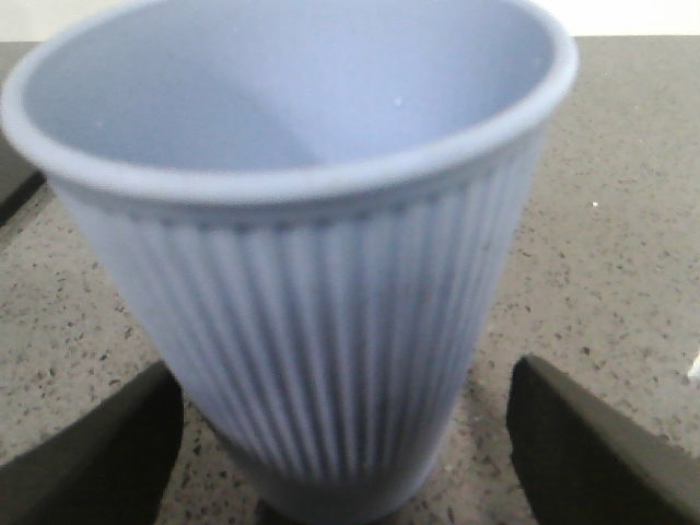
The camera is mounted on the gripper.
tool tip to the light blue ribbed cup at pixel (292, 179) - 7 cm.
